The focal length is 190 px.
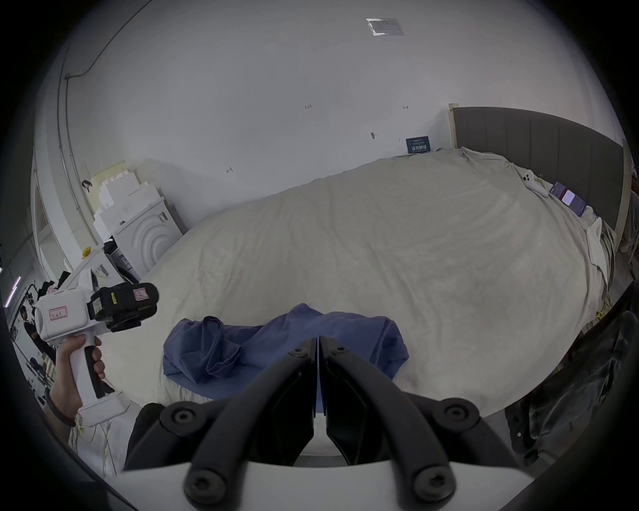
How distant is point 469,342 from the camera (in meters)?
0.186

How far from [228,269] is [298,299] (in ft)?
0.937

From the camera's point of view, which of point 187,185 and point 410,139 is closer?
point 410,139

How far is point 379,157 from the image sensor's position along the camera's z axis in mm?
1136

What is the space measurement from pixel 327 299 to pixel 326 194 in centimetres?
56.8

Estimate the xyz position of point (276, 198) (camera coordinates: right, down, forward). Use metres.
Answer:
(-0.237, -0.318, 0.994)

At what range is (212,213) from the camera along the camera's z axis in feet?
4.321

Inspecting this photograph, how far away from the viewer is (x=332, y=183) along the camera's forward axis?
888mm

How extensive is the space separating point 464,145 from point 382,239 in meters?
1.076

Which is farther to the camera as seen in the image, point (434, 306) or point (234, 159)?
point (234, 159)

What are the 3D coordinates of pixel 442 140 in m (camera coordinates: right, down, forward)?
(0.867, -0.811, 0.988)

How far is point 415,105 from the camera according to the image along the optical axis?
2.869ft

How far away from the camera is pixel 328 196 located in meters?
0.751

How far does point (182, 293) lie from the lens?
0.491 metres

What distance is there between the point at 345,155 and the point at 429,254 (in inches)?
39.32

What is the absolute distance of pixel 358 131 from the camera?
100.9 cm

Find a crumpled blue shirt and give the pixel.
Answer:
[276, 346]

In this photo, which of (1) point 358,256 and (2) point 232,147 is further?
(2) point 232,147
